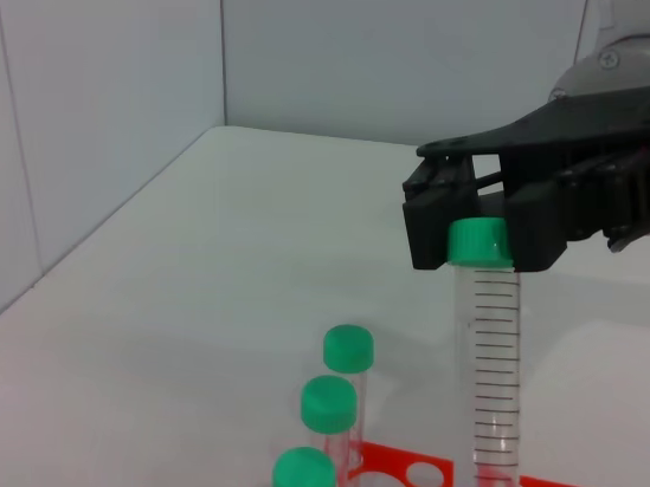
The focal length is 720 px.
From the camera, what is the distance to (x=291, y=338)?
0.486 m

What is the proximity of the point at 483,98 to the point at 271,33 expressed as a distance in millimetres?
241

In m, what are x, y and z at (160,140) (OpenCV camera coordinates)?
(-0.159, -0.100, 0.690)

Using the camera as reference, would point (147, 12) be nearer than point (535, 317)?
No

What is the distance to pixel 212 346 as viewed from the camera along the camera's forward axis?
47.3 centimetres

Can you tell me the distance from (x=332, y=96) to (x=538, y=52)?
0.221 metres

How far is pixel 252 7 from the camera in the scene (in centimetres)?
78.1

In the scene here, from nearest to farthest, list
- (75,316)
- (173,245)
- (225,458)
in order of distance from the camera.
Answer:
(225,458), (75,316), (173,245)

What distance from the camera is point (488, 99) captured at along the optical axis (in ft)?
2.550

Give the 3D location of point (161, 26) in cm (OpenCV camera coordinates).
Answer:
(-14.8, -19.8, 65.0)

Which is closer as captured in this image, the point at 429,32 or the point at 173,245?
the point at 173,245

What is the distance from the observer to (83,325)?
0.483 m

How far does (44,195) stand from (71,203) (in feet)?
0.123

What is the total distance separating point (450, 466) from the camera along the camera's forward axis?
0.325 m

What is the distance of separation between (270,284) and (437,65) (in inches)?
13.99

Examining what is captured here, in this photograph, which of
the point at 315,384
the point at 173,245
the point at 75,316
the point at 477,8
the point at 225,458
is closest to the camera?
the point at 315,384

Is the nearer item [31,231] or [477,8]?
[31,231]

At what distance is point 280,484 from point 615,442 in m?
0.269

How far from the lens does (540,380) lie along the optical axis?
0.469m

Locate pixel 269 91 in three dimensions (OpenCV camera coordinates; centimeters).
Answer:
(-6.4, -17.5, 82.4)

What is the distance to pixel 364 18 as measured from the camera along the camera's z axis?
76.2 cm

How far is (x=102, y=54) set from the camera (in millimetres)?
561

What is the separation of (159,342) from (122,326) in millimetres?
31
